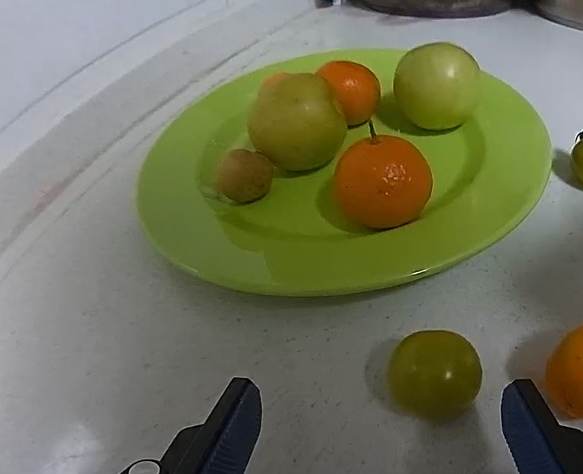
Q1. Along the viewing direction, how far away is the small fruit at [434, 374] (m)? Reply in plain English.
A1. 0.119 m, roughly.

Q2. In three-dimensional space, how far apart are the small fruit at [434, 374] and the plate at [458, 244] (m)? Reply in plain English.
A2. That's roughly 0.058 m.

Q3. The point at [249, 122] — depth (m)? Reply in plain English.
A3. It's roughly 0.214 m from the lens.

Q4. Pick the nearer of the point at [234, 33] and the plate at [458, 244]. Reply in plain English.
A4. The closer one is the plate at [458, 244].

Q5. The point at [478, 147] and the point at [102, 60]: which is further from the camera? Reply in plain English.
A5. The point at [102, 60] is deeper.

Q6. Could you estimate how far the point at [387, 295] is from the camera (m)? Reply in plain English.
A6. 0.170 m or so.

